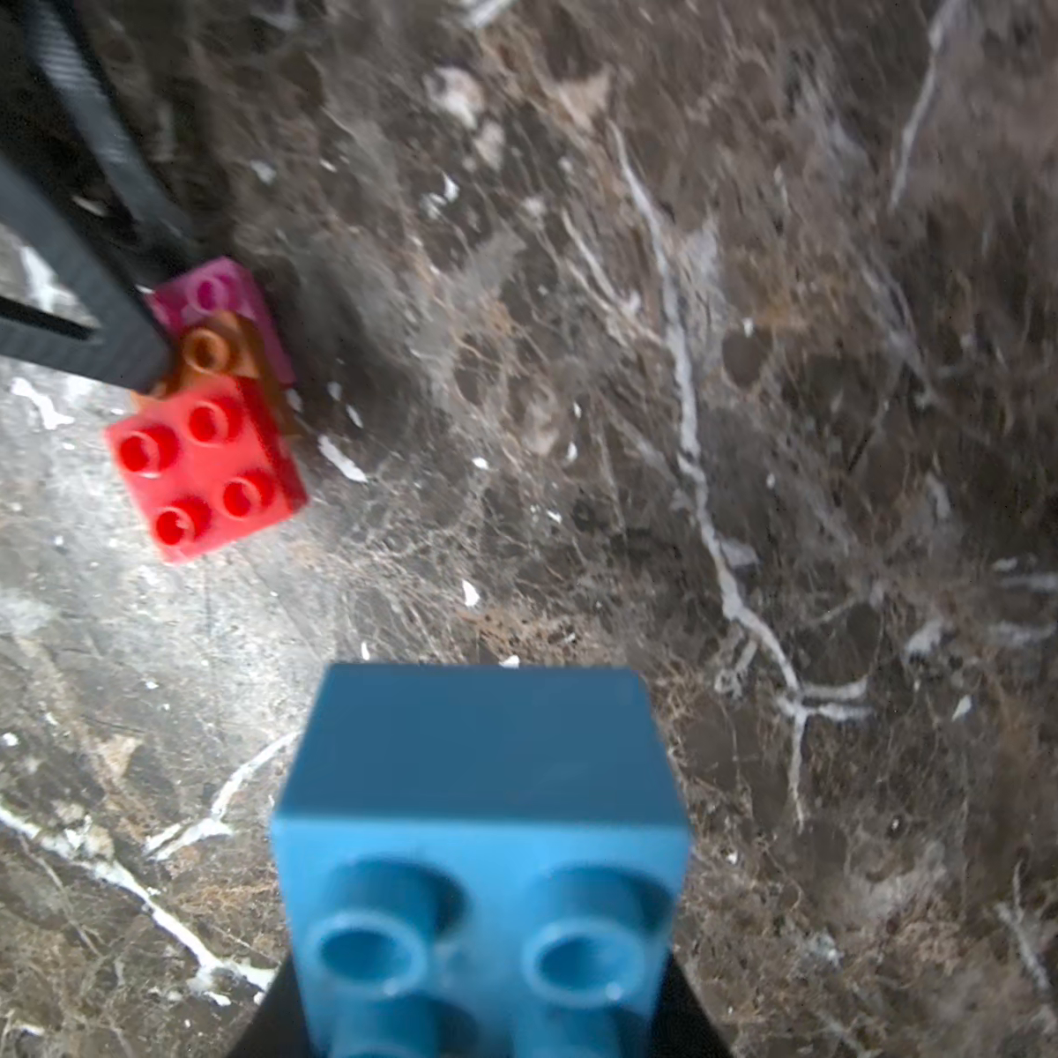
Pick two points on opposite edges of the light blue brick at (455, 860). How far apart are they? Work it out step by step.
Physical size ~ 3.6 cm
Opposite edges: (274, 860), (688, 860)
Size in pixels = 688 - 274 = 414 px
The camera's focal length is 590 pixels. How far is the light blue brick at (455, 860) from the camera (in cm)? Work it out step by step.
Distance = focal length * physical size / size in pixels = 590 * 3.6 / 414 = 5.1 cm
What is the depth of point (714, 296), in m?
0.18
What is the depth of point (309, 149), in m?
0.17
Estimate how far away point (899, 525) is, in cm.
20.0
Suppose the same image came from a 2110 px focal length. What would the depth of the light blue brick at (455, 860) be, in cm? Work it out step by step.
Distance = focal length * physical size / size in pixels = 2110 * 3.6 / 414 = 18.3 cm
